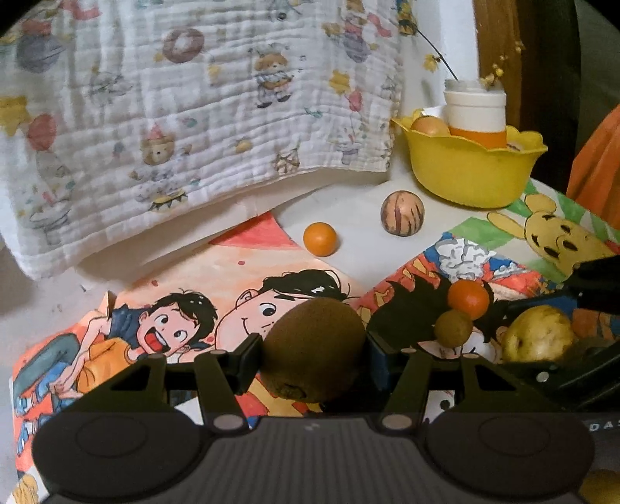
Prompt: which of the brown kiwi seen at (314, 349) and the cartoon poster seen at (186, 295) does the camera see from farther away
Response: the cartoon poster

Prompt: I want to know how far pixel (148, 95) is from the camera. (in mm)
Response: 168 millimeters

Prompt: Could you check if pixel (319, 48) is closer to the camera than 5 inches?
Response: nope

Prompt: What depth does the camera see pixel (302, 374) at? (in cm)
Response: 13 centimeters

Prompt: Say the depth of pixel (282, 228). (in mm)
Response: 334 millimeters

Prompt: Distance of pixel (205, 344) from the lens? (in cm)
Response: 21 centimeters

